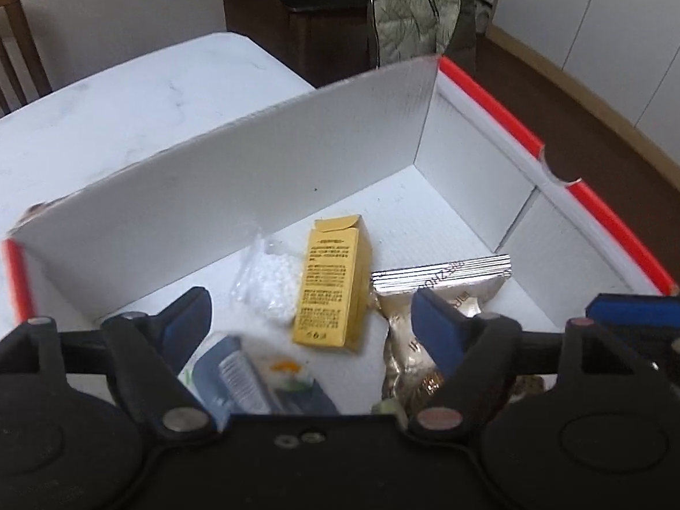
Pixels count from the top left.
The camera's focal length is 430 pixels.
From end to end, how long is the small yellow carton?
1) 7.6cm 2) 10.9cm
1) 7.6cm
From this photo, how wide is the small yellow carton?
1) 7.5cm 2) 4.0cm
2) 4.0cm
